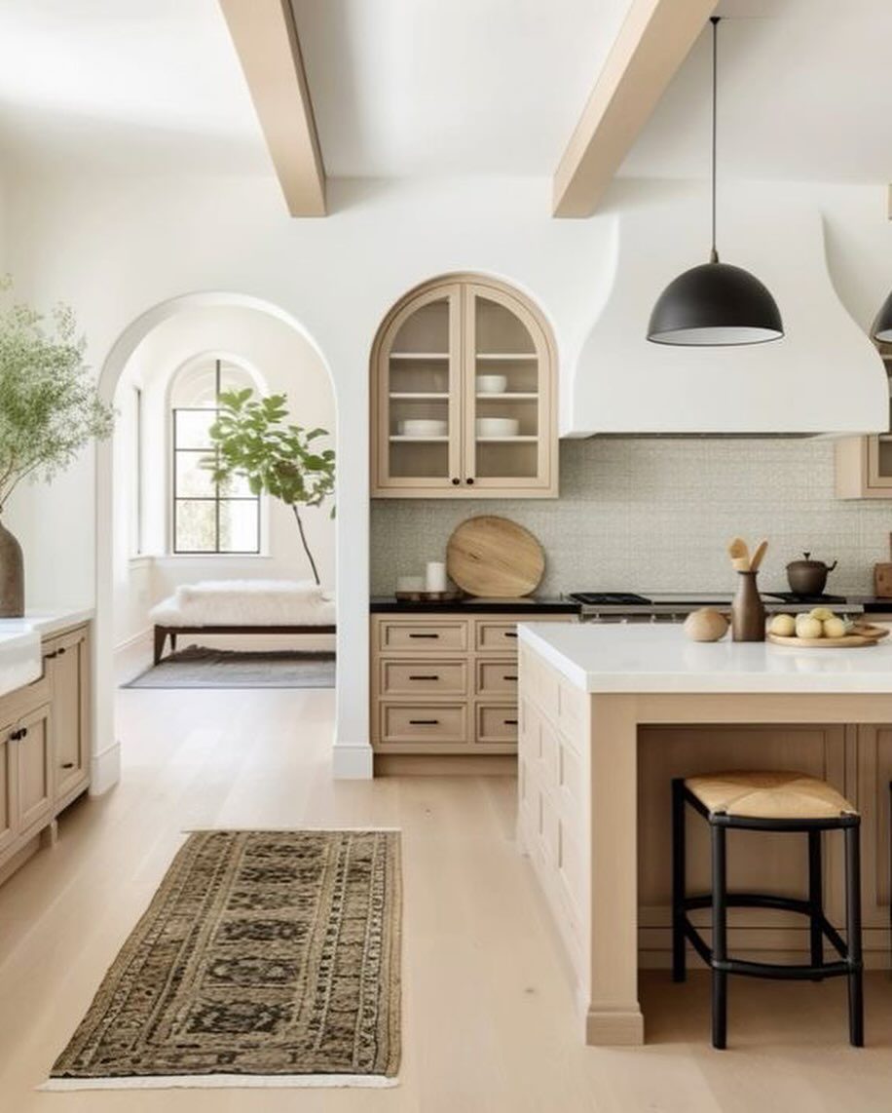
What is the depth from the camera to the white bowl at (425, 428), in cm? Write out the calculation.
Edges: (399, 428), (447, 429)
Real size parallel to the image plane ≈ 23.5 cm
Size in the image = sqrt((447 - 399)^2 + (429 - 428)^2) = 48 px
Focal length ≈ 1120 px
Depth = focal length * real size / size in the image = 1120 * 23.5 / 48 = 548.3 cm
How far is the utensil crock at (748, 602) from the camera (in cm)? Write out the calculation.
Edges: (748, 571), (748, 642)
Real size parallel to the image plane ≈ 21.2 cm
Size in the image = 642 - 571 = 71 px
Depth = focal length * real size / size in the image = 1120 * 21.2 / 71 = 334.4 cm
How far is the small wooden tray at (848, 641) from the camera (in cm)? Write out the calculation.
Edges: (767, 642), (891, 632)
Real size parallel to the image plane ≈ 34.8 cm
Size in the image = sqrt((891 - 767)^2 + (642 - 632)^2) = 124 px
Depth = focal length * real size / size in the image = 1120 * 34.8 / 124 = 314.3 cm
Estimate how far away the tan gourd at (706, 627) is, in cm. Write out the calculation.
Edges: (683, 624), (729, 624)
Real size parallel to the image plane ≈ 13.5 cm
Size in the image = 729 - 683 = 46 px
Depth = focal length * real size / size in the image = 1120 * 13.5 / 46 = 328.7 cm
